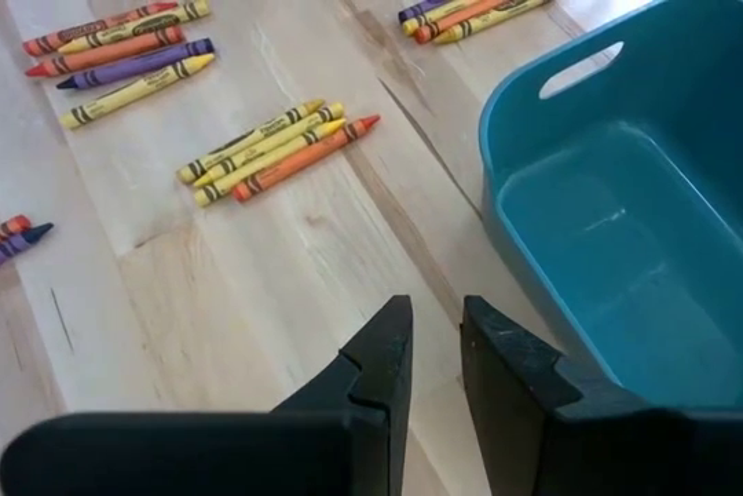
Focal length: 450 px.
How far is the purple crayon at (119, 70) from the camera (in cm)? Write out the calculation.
Physical span ≈ 9.2 cm
Edge pixels: (60, 88), (212, 44)
Apparent span = sqrt((212 - 60)^2 + (88 - 44)^2) = 158 px
Depth = focal length * physical span / apparent span = 450 * 9.2 / 158 = 26.2 cm
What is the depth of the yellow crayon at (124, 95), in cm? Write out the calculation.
Physical span ≈ 9.4 cm
Edge pixels: (63, 123), (213, 55)
Apparent span = sqrt((213 - 63)^2 + (123 - 55)^2) = 165 px
Depth = focal length * physical span / apparent span = 450 * 9.4 / 165 = 25.6 cm
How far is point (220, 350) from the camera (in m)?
0.219
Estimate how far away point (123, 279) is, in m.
0.229
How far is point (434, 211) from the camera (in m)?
0.244
